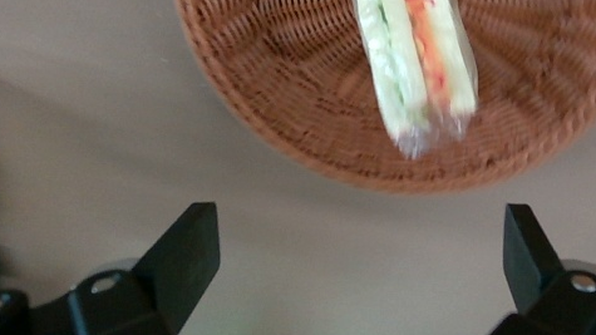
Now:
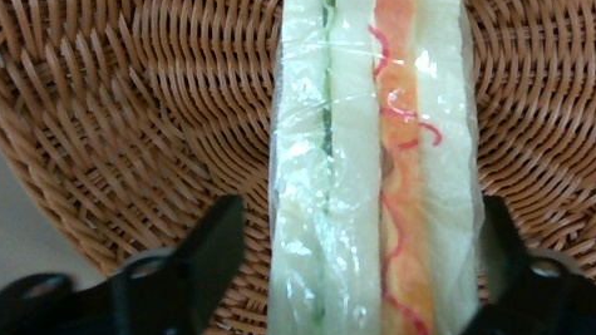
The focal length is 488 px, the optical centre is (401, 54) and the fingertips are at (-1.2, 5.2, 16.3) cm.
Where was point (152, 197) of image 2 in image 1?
[293, 105]
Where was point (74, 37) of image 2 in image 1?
[234, 18]
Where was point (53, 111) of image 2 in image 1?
[234, 61]
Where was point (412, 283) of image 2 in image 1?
[433, 63]
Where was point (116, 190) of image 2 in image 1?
[273, 102]
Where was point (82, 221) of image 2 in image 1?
[261, 120]
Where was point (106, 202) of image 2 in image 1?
[270, 109]
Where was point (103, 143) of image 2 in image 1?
[261, 77]
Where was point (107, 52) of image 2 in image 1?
[251, 24]
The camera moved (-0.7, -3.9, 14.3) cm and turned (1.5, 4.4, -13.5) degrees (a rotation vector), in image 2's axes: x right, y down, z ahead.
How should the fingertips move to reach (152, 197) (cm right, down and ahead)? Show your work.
Same point in image 1: (293, 105)
Lens distortion: small
Without the rotation = (293, 105) rotated by (-1.5, -4.4, 13.5) degrees = (242, 87)
Shift in y = 87 − 197 = -110 px
Pixels from centre = 87 − 54 = 33 px
Depth = (focal length × move down − pixels from centre × move ahead) ÷ shift = (488 × (-3.9) − 33 × 14.3) ÷ (-110) = (-1903.2 − 471.9) ÷ (-110) = -2375.1 ÷ (-110) = 21.6 cm
Right of the camera ≈ -11.2 cm
Down from the camera ≈ 6.4 cm
Offset = (right, down, depth) − fingertips = (-11.2, 6.4, 21.6) − (-1.2, 5.2, 16.3) = (-10.0, 1.2, 5.3) cm
Between the fingers? no
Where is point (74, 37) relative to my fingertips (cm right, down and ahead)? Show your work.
Same point in image 1: (234, 18)
Lens distortion: small
Without the rotation = (234, 18) rotated by (-1.5, -4.4, 13.5) degrees = (204, -14)
Shift in x = 204 − 74 = 130 px
Pixels from centre = 204 − 401 = -197 px
Depth = (focal length × move right − pixels from centre × move ahead) ÷ shift = (488 × (-0.7) − (-197) × 14.3) ÷ 130 = (-341.6 − (-2817.1)) ÷ 130 = 2475.5 ÷ 130 = 19.0 cm
Right of the camera = (x − centre x) × depth ÷ focal length = (74 − 401) × 19.0 ÷ 488 = -12.7 cm
Down from the camera = (y − centre y) × depth ÷ focal length = (37 − 54) × 19.0 ÷ 488 = -0.7 cm
Offset = (right, down, depth) − fingertips = (-12.7, -0.7, 19.0) − (-1.2, 5.2, 16.3) = (-11.5, -5.9, 2.7) cm
Between the fingers? no
